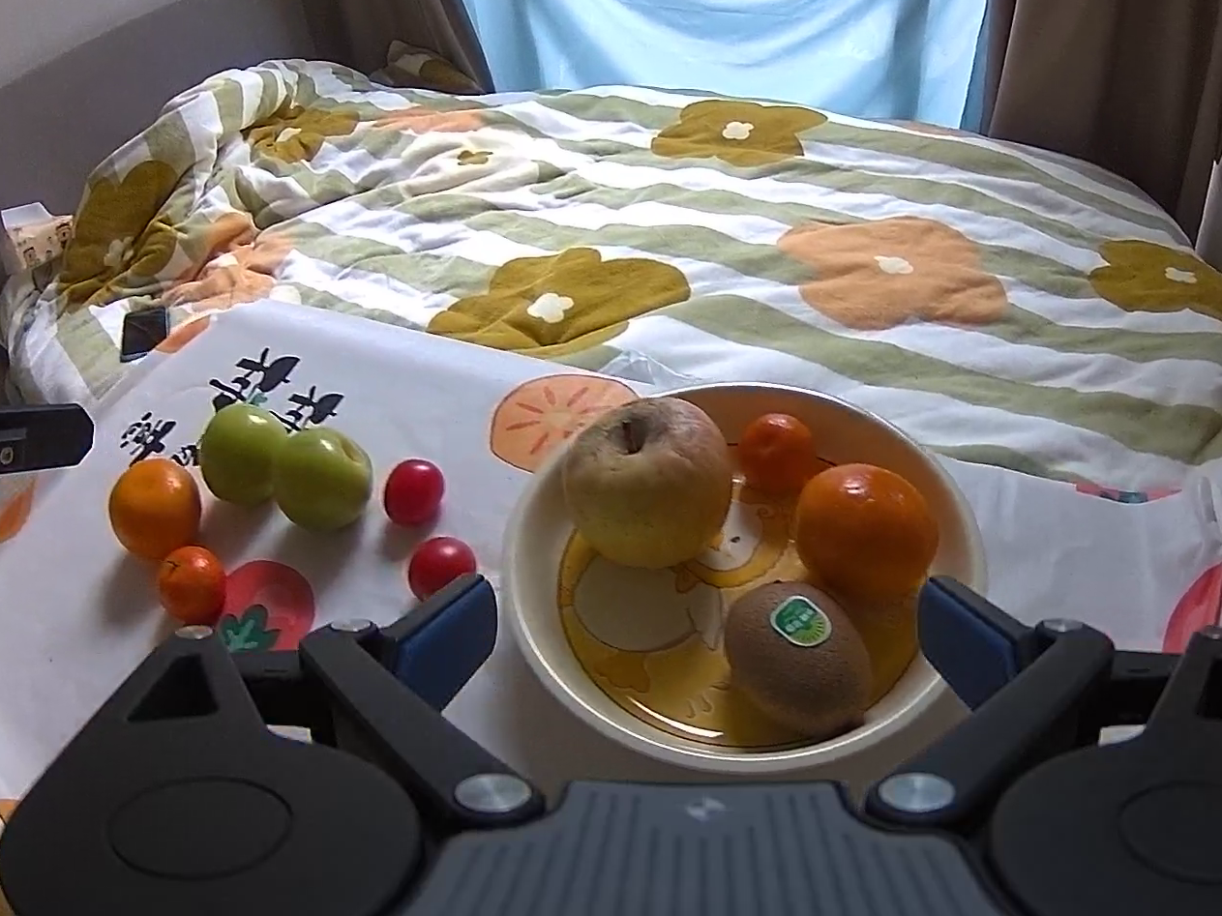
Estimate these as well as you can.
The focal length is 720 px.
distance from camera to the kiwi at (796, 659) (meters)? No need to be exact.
approximately 0.25 m
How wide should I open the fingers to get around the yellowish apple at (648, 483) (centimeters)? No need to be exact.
approximately 7 cm
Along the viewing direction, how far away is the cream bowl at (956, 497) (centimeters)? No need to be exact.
approximately 31 cm
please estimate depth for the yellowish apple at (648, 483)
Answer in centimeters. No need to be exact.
approximately 28 cm
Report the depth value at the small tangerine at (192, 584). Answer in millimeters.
approximately 283 mm
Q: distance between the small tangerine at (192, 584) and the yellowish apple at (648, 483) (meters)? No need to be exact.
approximately 0.24 m
